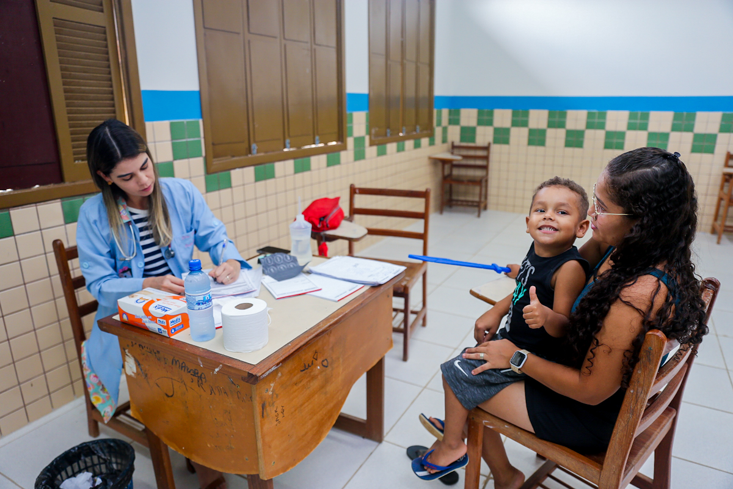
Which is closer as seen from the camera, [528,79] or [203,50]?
[203,50]

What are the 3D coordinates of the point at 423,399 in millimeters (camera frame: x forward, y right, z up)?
(2283, 274, -752)

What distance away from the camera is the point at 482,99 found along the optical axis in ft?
19.5

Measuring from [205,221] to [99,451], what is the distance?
949mm

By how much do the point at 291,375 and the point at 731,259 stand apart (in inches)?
181

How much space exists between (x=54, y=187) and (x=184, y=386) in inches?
50.5

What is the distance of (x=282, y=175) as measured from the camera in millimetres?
3361

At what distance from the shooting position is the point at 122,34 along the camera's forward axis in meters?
2.23

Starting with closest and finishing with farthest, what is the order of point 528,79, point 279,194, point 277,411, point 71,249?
1. point 277,411
2. point 71,249
3. point 279,194
4. point 528,79

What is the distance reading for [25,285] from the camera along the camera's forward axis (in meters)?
2.02

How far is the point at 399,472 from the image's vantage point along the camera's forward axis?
71.9 inches

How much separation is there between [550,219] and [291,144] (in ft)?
8.14

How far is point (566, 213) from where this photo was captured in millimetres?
1310

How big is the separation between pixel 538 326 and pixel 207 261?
7.47 ft

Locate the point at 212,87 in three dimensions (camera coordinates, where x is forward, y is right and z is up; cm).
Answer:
(276, -90, 92)

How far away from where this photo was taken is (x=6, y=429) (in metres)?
2.04

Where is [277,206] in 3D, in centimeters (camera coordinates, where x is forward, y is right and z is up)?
(334, -63, 27)

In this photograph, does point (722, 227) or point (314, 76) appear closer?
point (314, 76)

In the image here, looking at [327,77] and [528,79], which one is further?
[528,79]

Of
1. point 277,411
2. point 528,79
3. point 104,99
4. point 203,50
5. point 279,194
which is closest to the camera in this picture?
point 277,411

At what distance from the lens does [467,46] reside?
582cm

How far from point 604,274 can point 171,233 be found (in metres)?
1.57

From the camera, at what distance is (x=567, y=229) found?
1.30 metres
